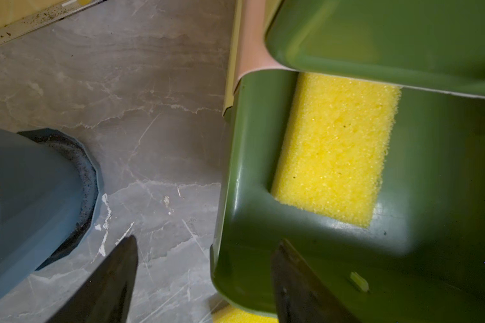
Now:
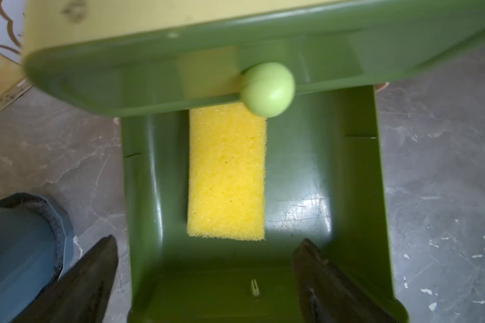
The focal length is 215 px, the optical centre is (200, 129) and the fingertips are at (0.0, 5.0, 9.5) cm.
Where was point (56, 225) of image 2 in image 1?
[85, 177]
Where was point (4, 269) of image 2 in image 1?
[40, 216]
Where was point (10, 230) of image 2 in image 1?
[47, 171]
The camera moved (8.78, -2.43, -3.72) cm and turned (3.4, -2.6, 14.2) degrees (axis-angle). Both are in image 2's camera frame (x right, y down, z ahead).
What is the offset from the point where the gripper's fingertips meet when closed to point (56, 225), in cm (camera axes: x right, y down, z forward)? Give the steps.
Same point in image 1: (85, 177)
Lens distortion: small
With the camera's turn undone = (85, 177) rotated by (-3.4, 2.6, -14.2) degrees = (112, 215)
Shift in x = 112 − 56 = 56 px
Pixels from centre = 112 − 200 = -88 px
Depth = (focal length × move right − pixels from centre × move ahead) / shift = (215 × 8.78 − (-88) × (-3.72)) / 56 = (1887.7 − 327.36) / 56 = 1560.34 / 56 = 27.9 cm
Right of the camera ≈ -18.8 cm
Down from the camera ≈ 11.8 cm
From the fingertips = (right, down, depth) − fingertips = (-18.8, 11.8, 27.9) − (0.0, 5.0, 9.5) = (-18.8, 6.8, 18.4) cm
Would the fingertips close on that exact spot? no
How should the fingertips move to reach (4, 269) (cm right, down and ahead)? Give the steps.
Same point in image 1: (40, 216)
Lens distortion: small
With the camera's turn undone = (40, 216) rotated by (-3.4, 2.6, -14.2) degrees = (77, 264)
Shift in x = 77 − 4 = 73 px
Pixels from centre = 77 − 200 = -123 px
Depth = (focal length × move right − pixels from centre × move ahead) / shift = (215 × 8.78 − (-123) × (-3.72)) / 73 = (1887.7 − 457.56) / 73 = 1430.14 / 73 = 19.6 cm
Right of the camera ≈ -18.0 cm
Down from the camera ≈ 12.1 cm
From the fingertips = (right, down, depth) − fingertips = (-18.0, 12.1, 19.6) − (0.0, 5.0, 9.5) = (-18.0, 7.1, 10.1) cm
Would the fingertips close on that exact spot? no
